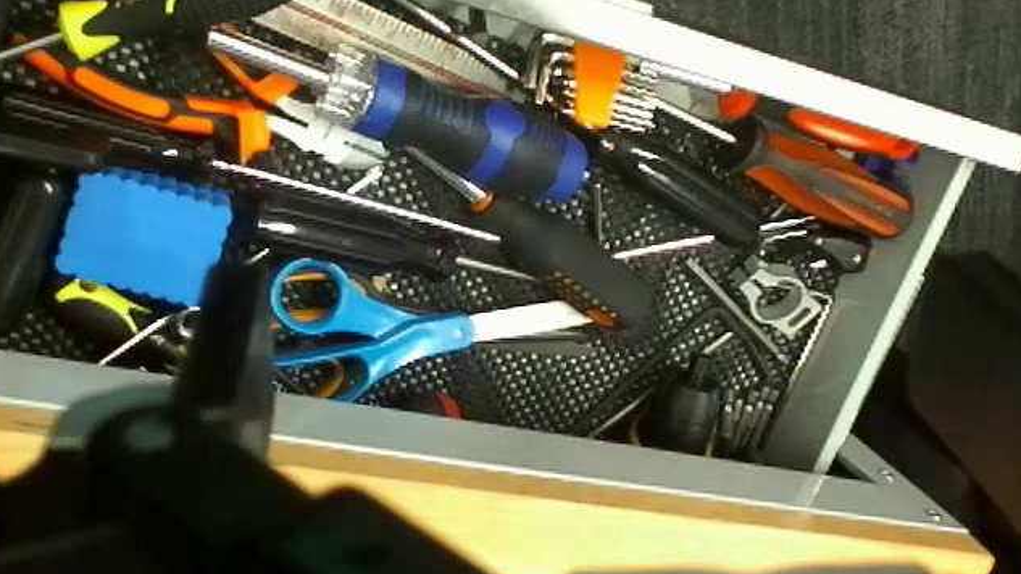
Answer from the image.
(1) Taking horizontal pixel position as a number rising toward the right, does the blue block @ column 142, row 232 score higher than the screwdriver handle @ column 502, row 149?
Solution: no
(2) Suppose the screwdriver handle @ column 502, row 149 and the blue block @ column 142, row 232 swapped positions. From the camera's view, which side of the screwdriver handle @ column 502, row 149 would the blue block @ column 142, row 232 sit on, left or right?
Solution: right
